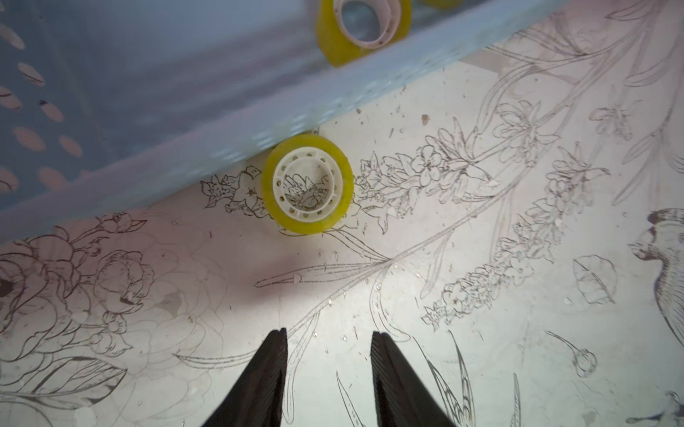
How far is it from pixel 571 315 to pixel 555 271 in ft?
0.12

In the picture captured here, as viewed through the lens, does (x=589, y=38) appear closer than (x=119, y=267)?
No

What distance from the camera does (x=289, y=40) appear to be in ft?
0.43

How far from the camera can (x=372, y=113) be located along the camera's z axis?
14.2 cm

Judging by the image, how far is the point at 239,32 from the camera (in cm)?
12.6

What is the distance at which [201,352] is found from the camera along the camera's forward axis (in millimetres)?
135

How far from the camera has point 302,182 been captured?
0.14m

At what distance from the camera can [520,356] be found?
0.553ft

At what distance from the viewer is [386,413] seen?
7.9cm

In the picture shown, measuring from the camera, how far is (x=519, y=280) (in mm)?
165

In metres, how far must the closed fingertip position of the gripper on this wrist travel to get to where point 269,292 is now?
0.06

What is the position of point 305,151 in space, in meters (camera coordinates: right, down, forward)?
(-0.014, -0.030, 0.133)

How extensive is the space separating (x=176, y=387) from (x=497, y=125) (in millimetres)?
243

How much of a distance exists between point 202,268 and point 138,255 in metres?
0.03

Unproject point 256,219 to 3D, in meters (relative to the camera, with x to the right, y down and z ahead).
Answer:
(-0.042, 0.005, 0.135)

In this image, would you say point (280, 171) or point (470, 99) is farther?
point (470, 99)

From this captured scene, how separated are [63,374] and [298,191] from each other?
0.496 feet

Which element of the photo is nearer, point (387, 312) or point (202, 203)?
point (202, 203)

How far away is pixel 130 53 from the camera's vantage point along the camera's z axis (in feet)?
0.39

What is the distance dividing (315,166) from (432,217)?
0.08 meters

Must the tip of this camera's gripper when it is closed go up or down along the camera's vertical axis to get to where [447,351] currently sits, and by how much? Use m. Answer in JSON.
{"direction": "down", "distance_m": 0.038}

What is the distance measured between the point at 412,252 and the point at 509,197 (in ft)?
0.25

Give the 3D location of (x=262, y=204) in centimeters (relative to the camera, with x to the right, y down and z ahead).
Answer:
(-3.8, -0.3, 13.6)

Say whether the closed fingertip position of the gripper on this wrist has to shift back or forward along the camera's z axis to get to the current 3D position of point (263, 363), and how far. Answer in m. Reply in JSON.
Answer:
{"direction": "back", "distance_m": 0.021}

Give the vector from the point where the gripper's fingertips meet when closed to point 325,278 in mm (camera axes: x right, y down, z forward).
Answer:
(-3, -12, 48)
